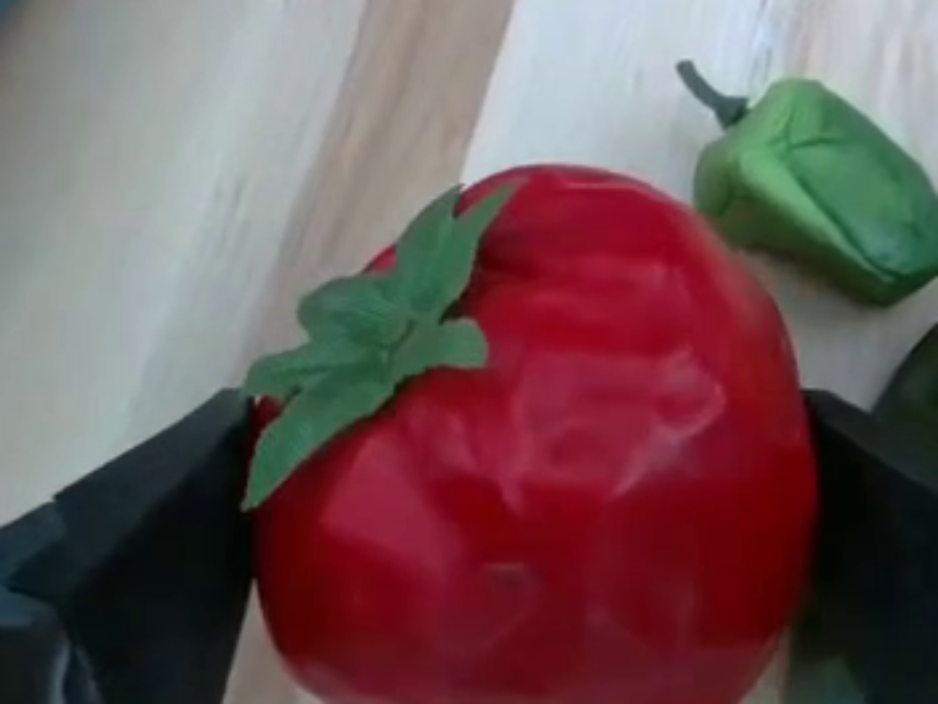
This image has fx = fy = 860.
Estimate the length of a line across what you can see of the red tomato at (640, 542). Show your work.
Real span ~ 4.5 cm
Edge pixels: (403, 388), (777, 631)
Span in pixels = sqrt((777 - 403)**2 + (631 - 388)**2) = 446 px
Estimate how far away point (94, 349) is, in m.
0.152
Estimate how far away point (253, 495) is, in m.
0.089
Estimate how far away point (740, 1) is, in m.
0.156
